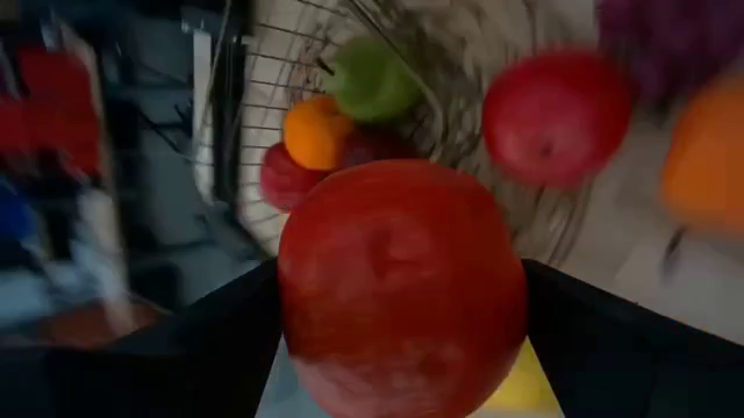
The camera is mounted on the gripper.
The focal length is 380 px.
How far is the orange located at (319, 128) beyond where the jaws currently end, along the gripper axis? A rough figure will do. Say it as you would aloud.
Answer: twenty-five centimetres
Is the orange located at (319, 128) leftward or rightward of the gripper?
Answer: left
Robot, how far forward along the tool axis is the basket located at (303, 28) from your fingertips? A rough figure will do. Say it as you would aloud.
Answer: thirty-nine centimetres
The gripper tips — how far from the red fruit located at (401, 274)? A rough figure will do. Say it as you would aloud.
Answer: three centimetres
